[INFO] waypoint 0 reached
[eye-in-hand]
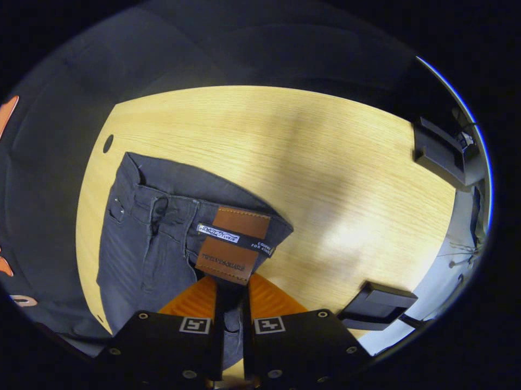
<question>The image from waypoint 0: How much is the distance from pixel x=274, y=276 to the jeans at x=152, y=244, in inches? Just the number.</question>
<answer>5.7</answer>
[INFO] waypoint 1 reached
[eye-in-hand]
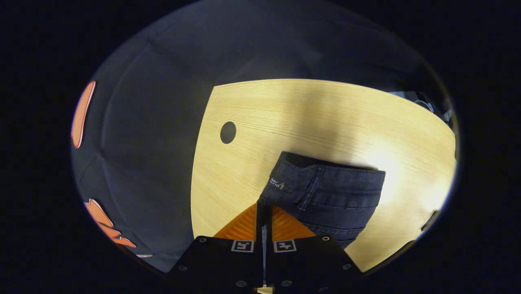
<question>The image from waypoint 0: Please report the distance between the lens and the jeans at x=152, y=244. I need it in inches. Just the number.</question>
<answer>6.7</answer>
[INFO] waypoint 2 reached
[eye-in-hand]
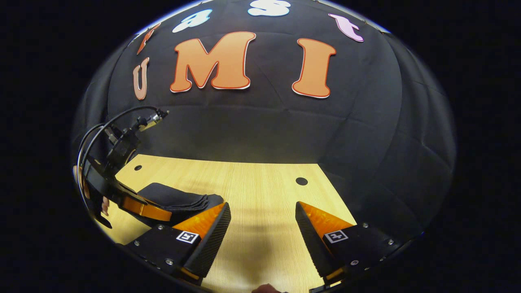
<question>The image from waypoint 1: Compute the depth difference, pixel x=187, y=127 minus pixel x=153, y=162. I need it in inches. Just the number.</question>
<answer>2.2</answer>
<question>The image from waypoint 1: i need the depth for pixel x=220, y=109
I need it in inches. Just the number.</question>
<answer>12.4</answer>
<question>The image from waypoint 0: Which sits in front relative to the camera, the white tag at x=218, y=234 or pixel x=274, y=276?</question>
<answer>white tag at x=218, y=234</answer>
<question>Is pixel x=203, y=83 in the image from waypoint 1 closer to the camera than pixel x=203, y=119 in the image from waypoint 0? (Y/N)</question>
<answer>N</answer>
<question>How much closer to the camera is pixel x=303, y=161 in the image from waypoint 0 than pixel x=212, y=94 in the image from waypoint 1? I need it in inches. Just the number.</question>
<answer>7.0</answer>
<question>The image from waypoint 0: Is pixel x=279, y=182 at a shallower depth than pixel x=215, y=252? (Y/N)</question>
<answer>N</answer>
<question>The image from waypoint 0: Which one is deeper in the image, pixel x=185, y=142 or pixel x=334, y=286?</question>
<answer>pixel x=185, y=142</answer>
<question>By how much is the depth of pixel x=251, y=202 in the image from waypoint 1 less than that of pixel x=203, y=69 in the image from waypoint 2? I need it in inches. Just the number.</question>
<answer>4.7</answer>
